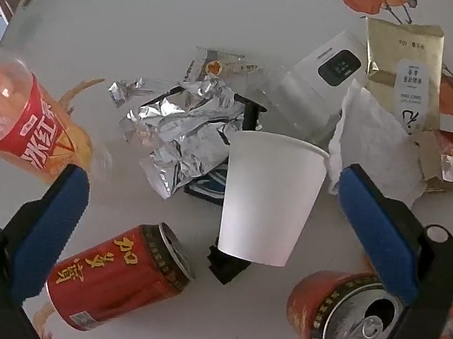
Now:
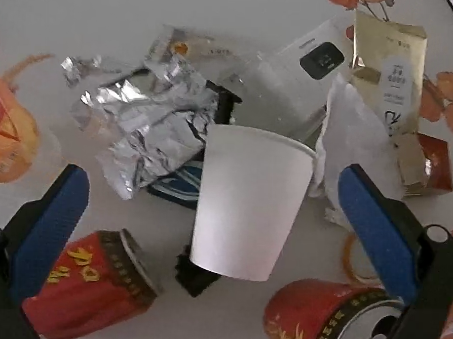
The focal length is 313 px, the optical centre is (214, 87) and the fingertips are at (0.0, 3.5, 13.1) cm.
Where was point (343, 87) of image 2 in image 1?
[358, 91]
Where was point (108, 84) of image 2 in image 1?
[148, 102]
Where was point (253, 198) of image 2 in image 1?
[268, 194]
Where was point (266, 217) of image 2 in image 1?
[282, 213]
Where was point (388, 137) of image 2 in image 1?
[406, 136]
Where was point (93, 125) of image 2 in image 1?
[137, 137]
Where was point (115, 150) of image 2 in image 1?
[155, 157]
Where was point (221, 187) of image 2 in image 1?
[242, 187]
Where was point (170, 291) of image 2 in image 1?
[202, 277]
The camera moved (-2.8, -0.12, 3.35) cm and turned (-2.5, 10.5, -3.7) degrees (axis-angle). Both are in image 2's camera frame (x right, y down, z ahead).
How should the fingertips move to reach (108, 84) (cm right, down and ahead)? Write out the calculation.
Same point in image 1: (148, 102)
Lens distortion: too large to triangulate
Depth: about 21.8 cm
Right of the camera: about -7.7 cm
Down from the camera: about -0.2 cm
From the fingertips = (right, down, depth) - fingertips = (-7.7, -0.2, 21.8) - (0.0, 3.5, 13.1) = (-7.7, -3.7, 8.7) cm
Would the fingertips close on that exact spot? no
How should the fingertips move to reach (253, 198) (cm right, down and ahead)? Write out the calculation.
Same point in image 1: (268, 194)
Lens distortion: small
Without the rotation = (268, 194) rotated by (2.5, -10.5, 3.7) degrees = (203, 179)
Disparity in x = 203 - 253 = -50 px
Pixels from centre = 203 - 214 = -11 px
Depth = (focal length * move right - pixels from centre * move ahead) / disparity = (313 * (-2.8) - (-11) * 3.35) / (-50) = (-876.4 - (-36.85)) / (-50) = -839.55 / (-50) = 16.8 cm
Right of the camera: about 2.2 cm
Down from the camera: about 6.3 cm
From the fingertips = (right, down, depth) - fingertips = (2.2, 6.3, 16.8) - (0.0, 3.5, 13.1) = (2.2, 2.8, 3.7) cm
Would the fingertips close on that exact spot? no
